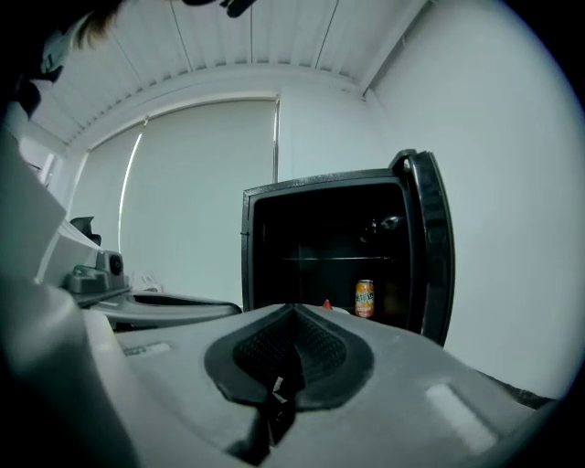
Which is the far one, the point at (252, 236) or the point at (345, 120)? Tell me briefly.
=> I'd go with the point at (345, 120).
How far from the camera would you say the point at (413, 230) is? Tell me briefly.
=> It's 19.0 cm away.
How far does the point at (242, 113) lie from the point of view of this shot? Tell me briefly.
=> The depth is 105.2 cm.
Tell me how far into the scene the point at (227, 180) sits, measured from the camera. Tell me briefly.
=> 98.5 cm.
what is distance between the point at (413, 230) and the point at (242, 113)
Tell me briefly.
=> 163.0 cm or so.
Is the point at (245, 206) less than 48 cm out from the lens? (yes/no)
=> Yes.
